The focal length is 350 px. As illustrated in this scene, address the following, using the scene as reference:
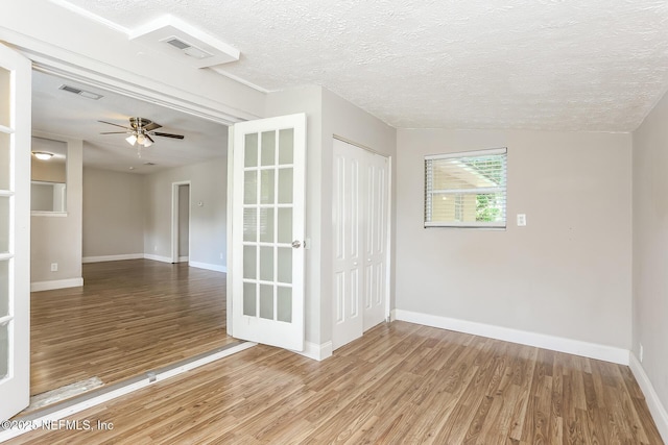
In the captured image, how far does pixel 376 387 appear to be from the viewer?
2.59 m

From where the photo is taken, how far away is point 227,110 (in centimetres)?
301

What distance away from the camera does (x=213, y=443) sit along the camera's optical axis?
190cm

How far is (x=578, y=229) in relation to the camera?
328 cm

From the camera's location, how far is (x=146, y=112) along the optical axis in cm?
426

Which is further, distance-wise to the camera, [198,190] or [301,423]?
[198,190]

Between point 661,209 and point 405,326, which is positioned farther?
point 405,326

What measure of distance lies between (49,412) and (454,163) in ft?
13.4

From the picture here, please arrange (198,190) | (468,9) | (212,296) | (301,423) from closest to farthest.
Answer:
(468,9)
(301,423)
(212,296)
(198,190)

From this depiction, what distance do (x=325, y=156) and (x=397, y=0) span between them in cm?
156

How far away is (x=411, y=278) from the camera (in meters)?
4.26

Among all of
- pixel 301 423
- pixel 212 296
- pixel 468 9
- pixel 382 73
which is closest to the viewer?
pixel 468 9

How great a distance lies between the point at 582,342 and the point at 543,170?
167cm

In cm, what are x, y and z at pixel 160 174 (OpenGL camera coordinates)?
(-481, 133, -965)

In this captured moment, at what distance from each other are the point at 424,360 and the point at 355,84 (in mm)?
2469

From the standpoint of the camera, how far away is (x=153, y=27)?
209 centimetres

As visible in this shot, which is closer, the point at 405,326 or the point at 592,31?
the point at 592,31

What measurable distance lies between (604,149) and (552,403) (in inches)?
90.1

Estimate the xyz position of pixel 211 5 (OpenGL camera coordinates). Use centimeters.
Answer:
(-65, 116, -186)

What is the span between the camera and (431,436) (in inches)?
79.0

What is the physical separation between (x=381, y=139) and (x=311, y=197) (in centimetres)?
134

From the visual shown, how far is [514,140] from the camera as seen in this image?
3.59 m

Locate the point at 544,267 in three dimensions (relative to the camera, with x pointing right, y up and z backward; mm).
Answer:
(2076, -443, -3441)
